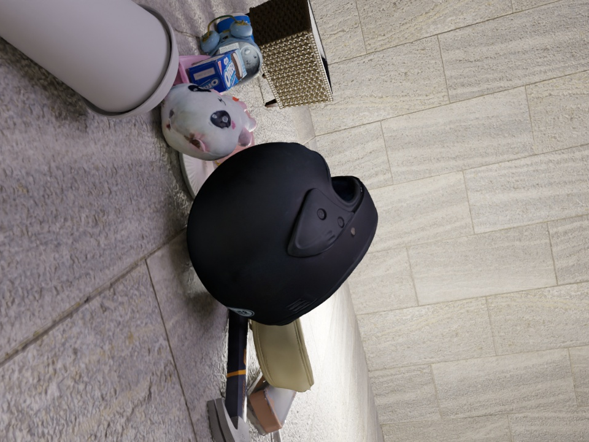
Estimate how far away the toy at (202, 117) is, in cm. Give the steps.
Opposite edges: (161, 122), (256, 122)
Actual span: about 15.1 cm
Apparent span = 256 - 161 = 95 px
Focal length: about 560 px
Depth = focal length * actual span / apparent span = 560 * 15.1 / 95 = 89.0 cm
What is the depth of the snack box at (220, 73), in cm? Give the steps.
Opposite edges: (191, 82), (243, 63)
Actual span: about 10.3 cm
Apparent span = sqrt((243 - 191)^2 + (82 - 63)^2) = 55 px
Depth = focal length * actual span / apparent span = 560 * 10.3 / 55 = 104.9 cm
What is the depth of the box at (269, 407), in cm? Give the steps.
Opposite edges: (285, 389), (261, 434)
Actual span: about 9.6 cm
Apparent span = sqrt((285 - 261)^2 + (434 - 389)^2) = 51 px
Depth = focal length * actual span / apparent span = 560 * 9.6 / 51 = 105.4 cm
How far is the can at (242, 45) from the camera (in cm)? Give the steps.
Opposite edges: (226, 17), (247, 81)
Actual span: about 16.2 cm
Apparent span = sqrt((247 - 226)^2 + (81 - 17)^2) = 67 px
Depth = focal length * actual span / apparent span = 560 * 16.2 / 67 = 135.4 cm
